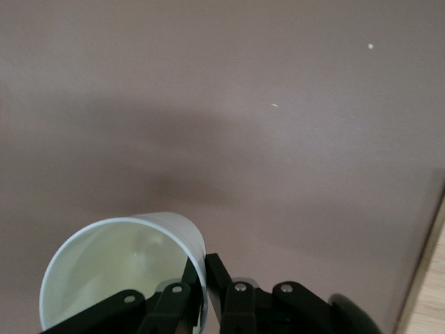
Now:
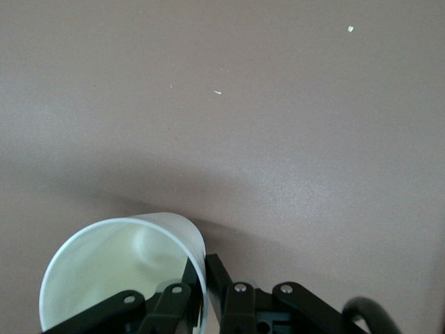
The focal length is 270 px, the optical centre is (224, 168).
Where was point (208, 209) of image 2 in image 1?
[277, 187]
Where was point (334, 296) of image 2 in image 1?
[359, 234]
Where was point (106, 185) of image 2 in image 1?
[208, 177]
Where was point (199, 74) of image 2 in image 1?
[263, 96]
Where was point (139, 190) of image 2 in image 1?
[230, 179]
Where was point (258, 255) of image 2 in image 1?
[310, 212]
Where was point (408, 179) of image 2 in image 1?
[411, 157]
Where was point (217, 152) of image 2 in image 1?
[280, 149]
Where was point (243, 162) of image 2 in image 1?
[297, 155]
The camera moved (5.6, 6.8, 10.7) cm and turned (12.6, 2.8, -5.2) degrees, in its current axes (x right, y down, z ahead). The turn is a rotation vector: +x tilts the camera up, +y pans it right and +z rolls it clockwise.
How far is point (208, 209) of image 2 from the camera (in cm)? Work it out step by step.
Same point in image 1: (277, 187)
Lens distortion: small
Corrected for the turn = (277, 187) rotated by (-12.6, -2.8, 5.2) degrees = (261, 253)
Shift in x = 261 - 208 = 53 px
Pixels from centre = 261 - 224 = 37 px
Depth = (focal length × move right - pixels from centre × move ahead) / shift = (270 × 5.6 - 37 × 10.7) / 53 = (1512 - 395.9) / 53 = 1116.1 / 53 = 21.1 cm
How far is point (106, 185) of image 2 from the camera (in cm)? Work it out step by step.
Same point in image 1: (208, 177)
Lens distortion: small
Corrected for the turn = (208, 177) rotated by (-12.6, -2.8, 5.2) degrees = (190, 236)
Shift in x = 190 - 106 = 84 px
Pixels from centre = 190 - 224 = -34 px
Depth = (focal length × move right - pixels from centre × move ahead) / shift = (270 × 5.6 - (-34) × 10.7) / 84 = (1512 - (-363.8)) / 84 = 1875.8 / 84 = 22.3 cm
